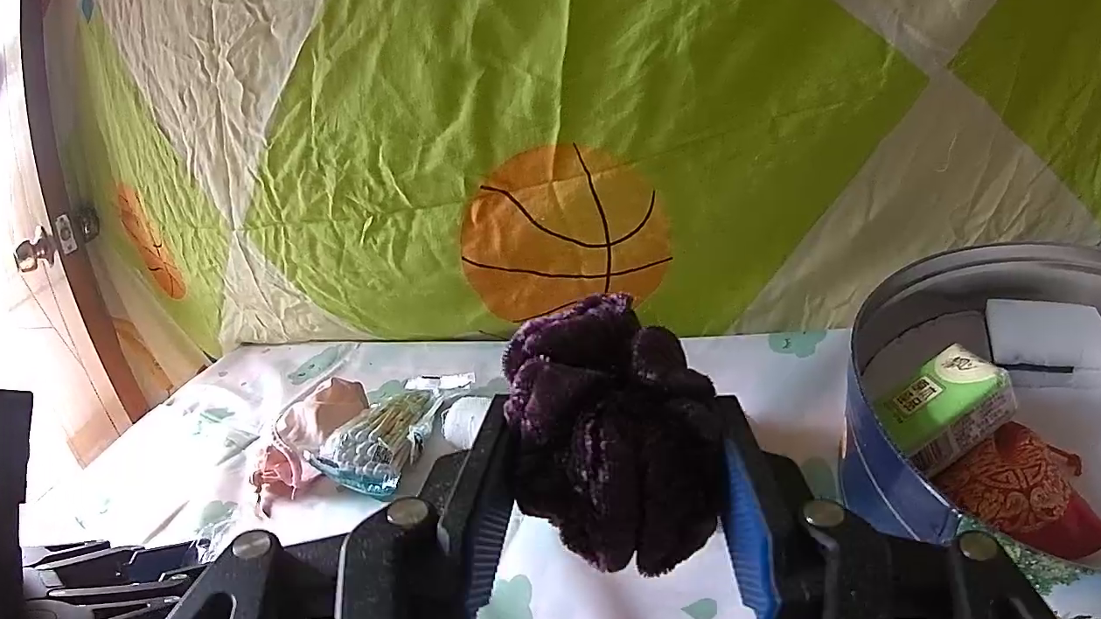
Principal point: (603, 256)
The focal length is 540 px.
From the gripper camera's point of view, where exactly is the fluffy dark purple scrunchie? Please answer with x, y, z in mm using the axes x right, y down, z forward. 2, 30, 100
